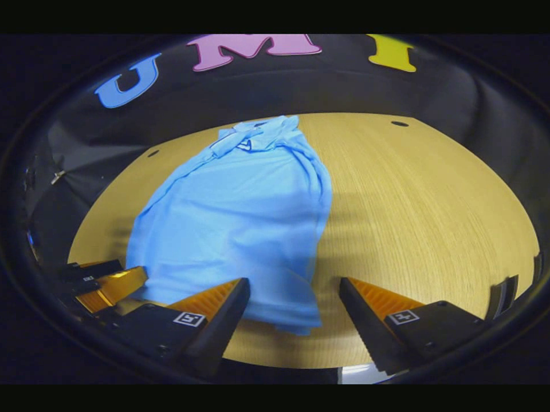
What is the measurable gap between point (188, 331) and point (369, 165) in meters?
0.331

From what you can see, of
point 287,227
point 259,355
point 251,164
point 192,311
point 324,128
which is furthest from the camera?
point 324,128

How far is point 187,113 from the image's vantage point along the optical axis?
1.980ft

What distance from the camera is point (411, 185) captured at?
22.9 centimetres

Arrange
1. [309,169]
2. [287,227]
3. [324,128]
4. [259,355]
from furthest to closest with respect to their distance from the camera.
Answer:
[324,128] > [309,169] > [287,227] > [259,355]

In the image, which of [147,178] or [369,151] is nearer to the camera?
[369,151]

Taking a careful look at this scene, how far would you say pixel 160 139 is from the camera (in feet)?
2.350

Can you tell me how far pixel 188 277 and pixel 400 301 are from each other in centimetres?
20.2

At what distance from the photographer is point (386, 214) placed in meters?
0.197

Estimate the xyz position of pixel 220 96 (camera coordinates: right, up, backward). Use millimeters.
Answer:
(-194, 443, -541)

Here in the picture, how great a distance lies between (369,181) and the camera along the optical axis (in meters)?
0.250

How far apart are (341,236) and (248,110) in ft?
2.080

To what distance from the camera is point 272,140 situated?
41.2 cm

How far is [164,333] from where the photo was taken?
5.1cm

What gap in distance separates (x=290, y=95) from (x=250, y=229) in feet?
1.876

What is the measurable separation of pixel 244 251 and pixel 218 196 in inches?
5.22

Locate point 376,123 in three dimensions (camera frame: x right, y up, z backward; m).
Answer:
(0.288, 0.284, -0.449)

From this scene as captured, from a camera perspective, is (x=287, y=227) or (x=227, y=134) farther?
(x=227, y=134)

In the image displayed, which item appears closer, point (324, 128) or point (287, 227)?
point (287, 227)

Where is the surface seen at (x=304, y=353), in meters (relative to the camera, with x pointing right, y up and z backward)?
(0.022, -0.133, -0.104)

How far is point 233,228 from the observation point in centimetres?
22.9

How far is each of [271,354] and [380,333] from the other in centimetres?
10.0

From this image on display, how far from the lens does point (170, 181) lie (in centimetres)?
37.4
